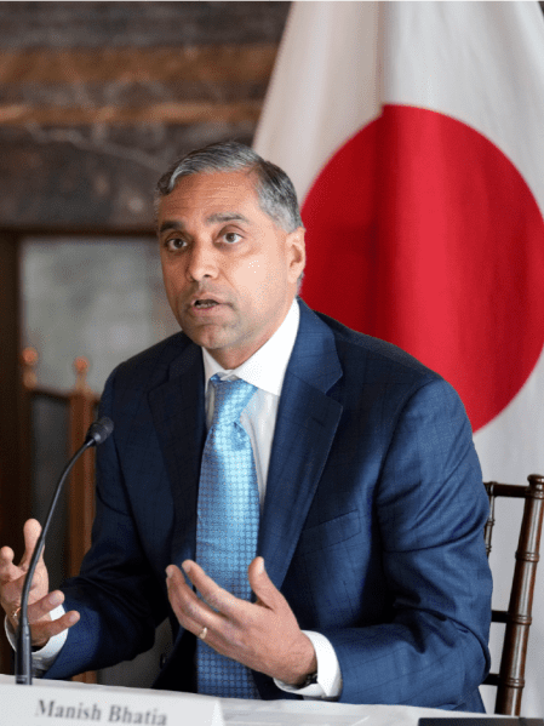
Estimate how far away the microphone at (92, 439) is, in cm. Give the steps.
Edge pixels: (103, 417), (16, 682)
Actual size across the view ≈ 26.7 cm
Size in pixels = sqrt((103 - 16)^2 + (682 - 417)^2) = 279 px
Focal length ≈ 5780 px
Distance = focal length * actual size / size in pixels = 5780 * 26.7 / 279 = 553.1 cm
